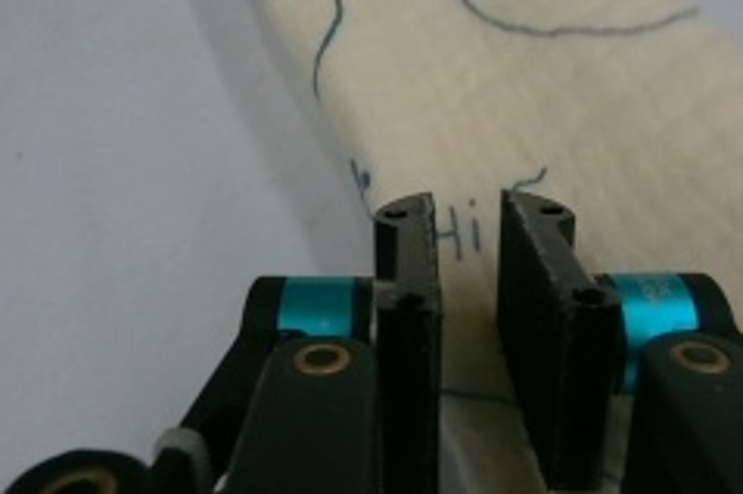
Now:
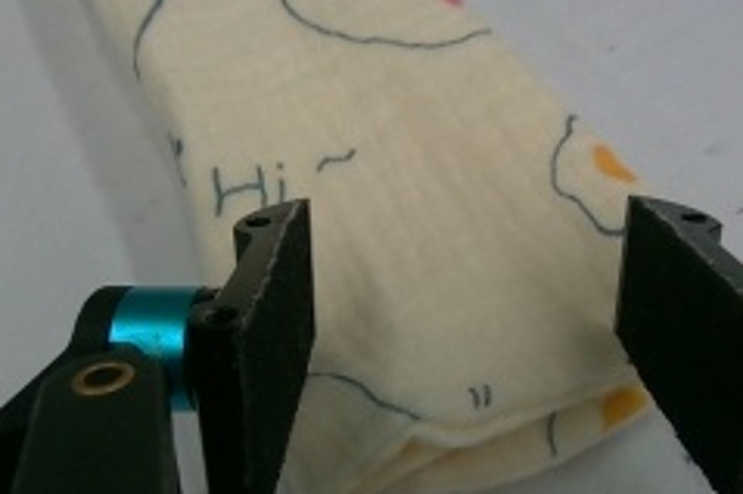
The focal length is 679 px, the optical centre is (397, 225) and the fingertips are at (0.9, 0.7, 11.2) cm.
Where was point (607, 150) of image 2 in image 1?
out of view
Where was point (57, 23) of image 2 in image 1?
[221, 10]
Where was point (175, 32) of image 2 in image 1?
[356, 49]
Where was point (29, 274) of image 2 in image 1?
[208, 276]
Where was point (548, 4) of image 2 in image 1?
out of view
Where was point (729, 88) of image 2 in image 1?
out of view
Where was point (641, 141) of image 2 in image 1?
out of view
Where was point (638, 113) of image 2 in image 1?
out of view
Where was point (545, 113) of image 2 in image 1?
out of view
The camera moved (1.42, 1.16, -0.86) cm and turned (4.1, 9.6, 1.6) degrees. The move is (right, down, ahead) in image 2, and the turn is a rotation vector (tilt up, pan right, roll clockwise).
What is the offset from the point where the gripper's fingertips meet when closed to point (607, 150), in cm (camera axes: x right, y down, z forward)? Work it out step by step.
Match in image 1: out of view, so can't triangulate
Depth by eye ≈ 12.1 cm
Right of the camera = (x - centre x) * depth / focal length = (607 - 397) * 12.1 / 679 = 3.7 cm
Down from the camera = (y - centre y) * depth / focal length = (150 - 225) * 12.1 / 679 = -1.3 cm
From the fingertips = (right, down, depth) - fingertips = (3.7, -1.3, 12.1) - (0.9, 0.7, 11.2) = (2.8, -2.0, 0.9) cm
If I closed now, would that point be between the fingertips? maybe
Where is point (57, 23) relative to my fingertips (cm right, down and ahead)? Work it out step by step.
Match in image 1: (221, 10)
Lens distortion: small, but the parallax is too slight for a reliable depth
Depth by eye ≈ 18.0 cm
Right of the camera = (x - centre x) * depth / focal length = (57 - 397) * 18.0 / 679 = -9.0 cm
Down from the camera = (y - centre y) * depth / focal length = (23 - 225) * 18.0 / 679 = -5.4 cm
From the fingertips = (right, down, depth) - fingertips = (-9.0, -5.4, 18.0) - (0.9, 0.7, 11.2) = (-9.9, -6.1, 6.8) cm
If I closed now, would that point be between the fingertips? no
